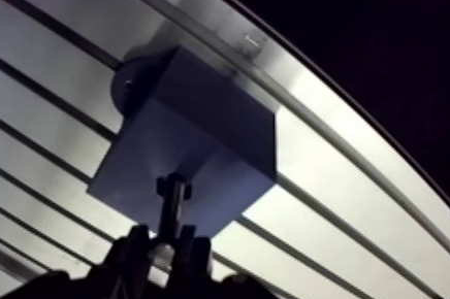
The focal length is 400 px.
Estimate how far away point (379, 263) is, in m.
0.334
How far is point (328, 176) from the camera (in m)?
0.276
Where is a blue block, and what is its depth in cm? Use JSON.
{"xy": [197, 133], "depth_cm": 17.9}
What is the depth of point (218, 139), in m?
0.182
